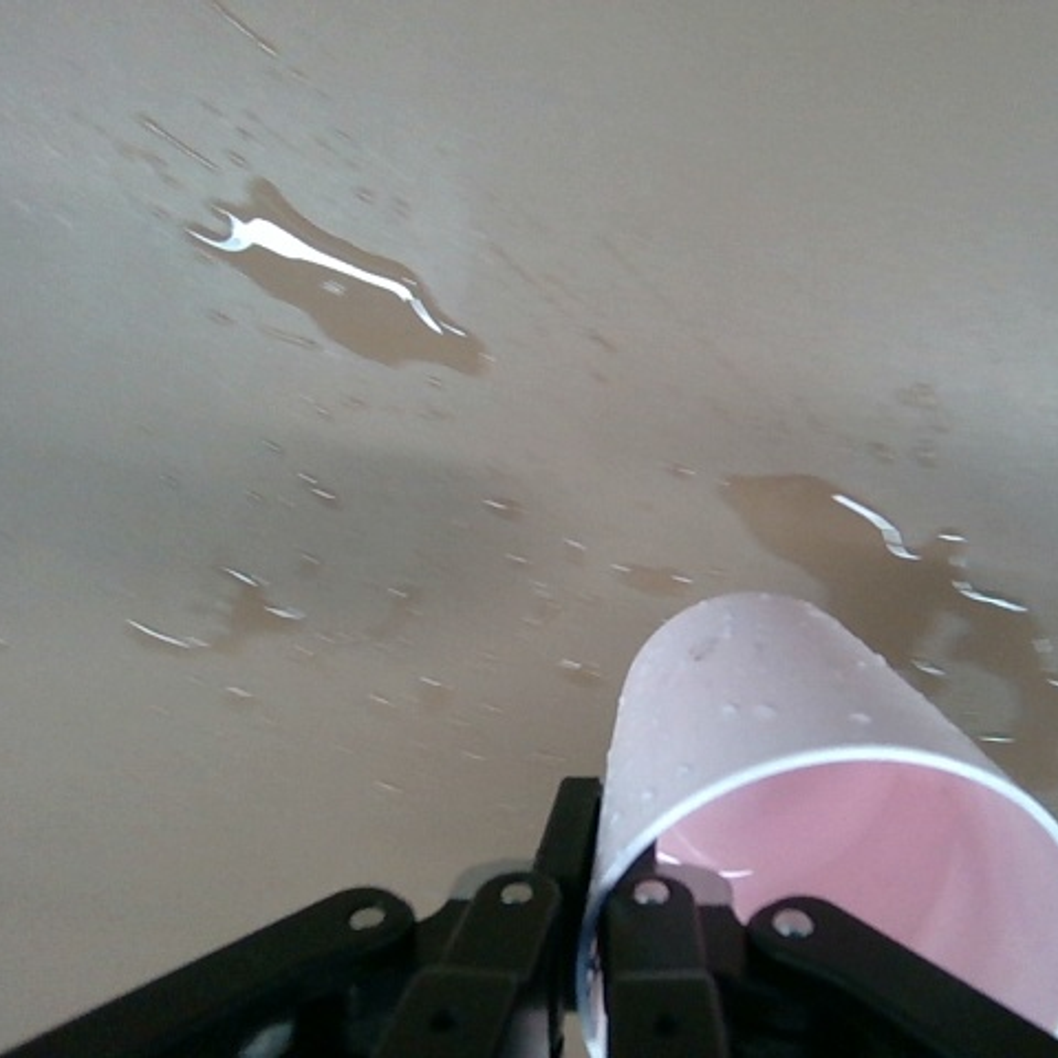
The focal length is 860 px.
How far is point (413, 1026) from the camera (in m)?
0.084
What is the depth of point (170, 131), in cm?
29.6
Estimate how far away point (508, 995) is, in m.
0.089
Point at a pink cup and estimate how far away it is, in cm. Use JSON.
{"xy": [776, 761], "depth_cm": 11.5}
